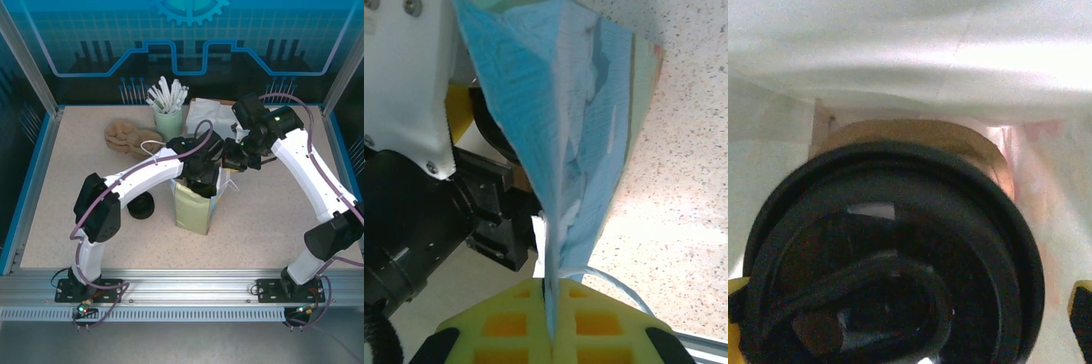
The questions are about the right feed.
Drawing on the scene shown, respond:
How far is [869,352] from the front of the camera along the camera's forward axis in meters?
0.09

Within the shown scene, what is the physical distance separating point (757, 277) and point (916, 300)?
0.04 meters

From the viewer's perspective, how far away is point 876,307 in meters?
0.09

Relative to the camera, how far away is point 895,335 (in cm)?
9.3

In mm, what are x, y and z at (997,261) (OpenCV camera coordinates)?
(24, 22, 88)

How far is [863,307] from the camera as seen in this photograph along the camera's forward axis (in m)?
0.09

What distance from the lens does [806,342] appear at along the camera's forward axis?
92 millimetres

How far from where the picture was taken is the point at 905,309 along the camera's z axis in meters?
0.09

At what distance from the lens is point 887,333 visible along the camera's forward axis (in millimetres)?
94

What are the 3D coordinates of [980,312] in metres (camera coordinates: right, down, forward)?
(0.021, 0.039, 0.094)

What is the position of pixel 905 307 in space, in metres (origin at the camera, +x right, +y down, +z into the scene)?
(-0.001, 0.037, 0.094)

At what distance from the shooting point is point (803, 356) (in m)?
0.09

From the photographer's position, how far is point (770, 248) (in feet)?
0.28
